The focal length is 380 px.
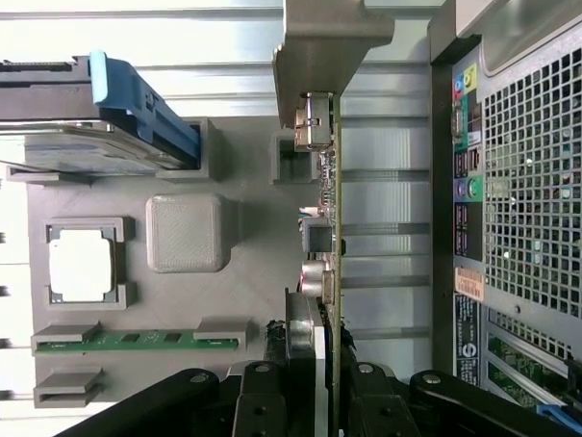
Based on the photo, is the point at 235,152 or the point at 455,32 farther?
the point at 235,152

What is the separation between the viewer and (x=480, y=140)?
0.229 metres

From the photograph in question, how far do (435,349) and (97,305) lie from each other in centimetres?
24.2

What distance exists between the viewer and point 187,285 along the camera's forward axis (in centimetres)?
27.6

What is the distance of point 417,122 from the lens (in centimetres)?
28.2

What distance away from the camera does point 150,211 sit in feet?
0.446

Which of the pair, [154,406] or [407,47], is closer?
[154,406]

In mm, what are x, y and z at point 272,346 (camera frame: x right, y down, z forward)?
(-6, 45, 133)

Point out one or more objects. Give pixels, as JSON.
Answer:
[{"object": "gpu", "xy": [327, 231]}]

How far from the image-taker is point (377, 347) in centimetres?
28.4

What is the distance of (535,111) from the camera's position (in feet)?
0.591

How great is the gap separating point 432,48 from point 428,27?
0.021 meters

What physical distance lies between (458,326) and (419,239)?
0.223 feet

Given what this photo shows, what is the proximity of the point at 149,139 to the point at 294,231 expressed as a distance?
0.142 metres

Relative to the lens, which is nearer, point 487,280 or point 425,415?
point 425,415

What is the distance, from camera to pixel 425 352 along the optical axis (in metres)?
0.285

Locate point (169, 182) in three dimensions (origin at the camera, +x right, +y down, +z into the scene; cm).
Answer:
(-8.5, -2.5, 26.5)

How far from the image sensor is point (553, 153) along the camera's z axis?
0.555ft
